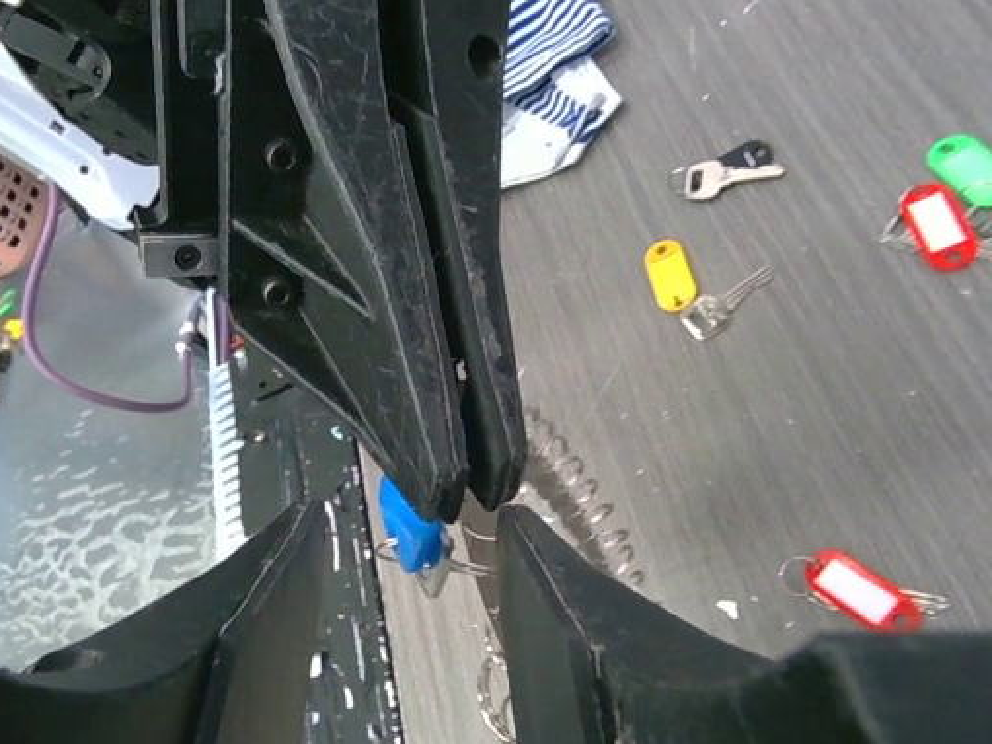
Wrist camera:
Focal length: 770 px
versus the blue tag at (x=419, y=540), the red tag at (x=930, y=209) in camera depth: farther
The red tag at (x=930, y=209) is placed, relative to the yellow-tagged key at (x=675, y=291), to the right in this shot.
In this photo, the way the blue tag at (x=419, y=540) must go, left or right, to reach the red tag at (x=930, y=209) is right.
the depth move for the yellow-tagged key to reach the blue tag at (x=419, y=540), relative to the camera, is closer
